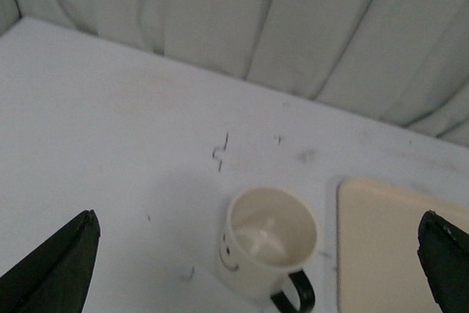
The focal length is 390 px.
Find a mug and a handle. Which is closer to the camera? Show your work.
Mug: pixel (270, 236), depth: about 45.8 cm
Handle: pixel (299, 278), depth: about 35.5 cm
Depths: 35.5 < 45.8
Closer: handle
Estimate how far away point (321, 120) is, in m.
0.613
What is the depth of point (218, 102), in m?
0.601
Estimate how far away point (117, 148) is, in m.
0.510
